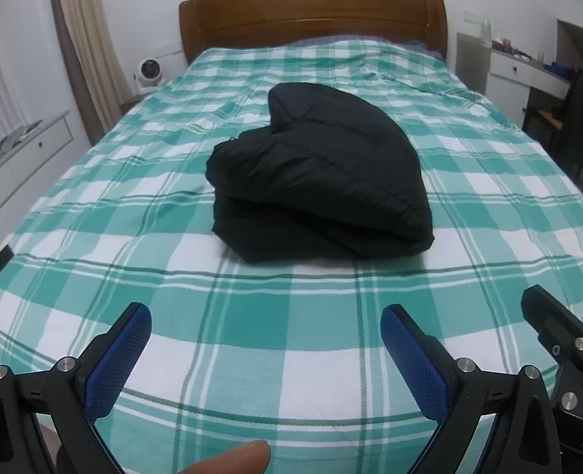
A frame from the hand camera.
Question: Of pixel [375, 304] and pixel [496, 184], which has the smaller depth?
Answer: Pixel [375, 304].

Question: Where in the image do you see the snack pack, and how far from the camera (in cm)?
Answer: I can't spot any snack pack.

